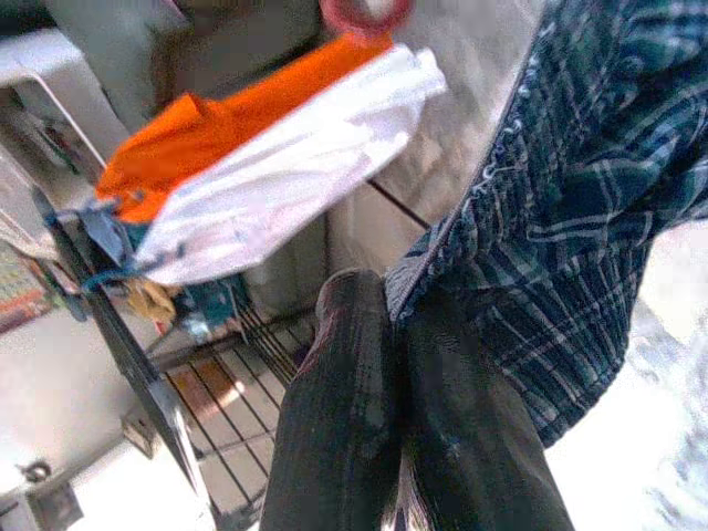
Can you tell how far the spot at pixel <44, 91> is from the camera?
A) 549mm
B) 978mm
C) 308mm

B)

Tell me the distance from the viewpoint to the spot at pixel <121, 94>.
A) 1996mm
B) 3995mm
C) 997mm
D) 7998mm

C)

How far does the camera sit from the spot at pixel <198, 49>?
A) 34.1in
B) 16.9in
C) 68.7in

A)

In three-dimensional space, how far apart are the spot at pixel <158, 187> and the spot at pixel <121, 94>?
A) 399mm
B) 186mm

A)

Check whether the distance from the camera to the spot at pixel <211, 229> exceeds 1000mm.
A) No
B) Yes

A)

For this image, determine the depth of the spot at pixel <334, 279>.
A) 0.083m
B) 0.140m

A)

